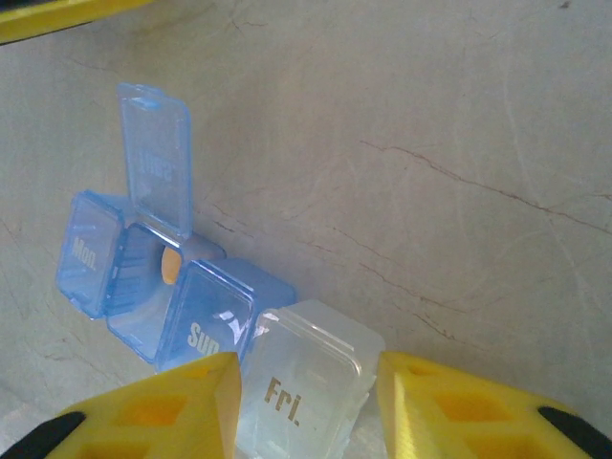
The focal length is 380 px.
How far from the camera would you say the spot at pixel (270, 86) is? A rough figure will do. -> 12cm
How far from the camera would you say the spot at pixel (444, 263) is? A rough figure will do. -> 9cm
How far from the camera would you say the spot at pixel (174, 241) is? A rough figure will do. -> 12cm
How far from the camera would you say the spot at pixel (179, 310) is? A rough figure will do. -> 11cm
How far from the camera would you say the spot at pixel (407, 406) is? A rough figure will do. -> 7cm
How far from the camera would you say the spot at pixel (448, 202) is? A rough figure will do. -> 9cm
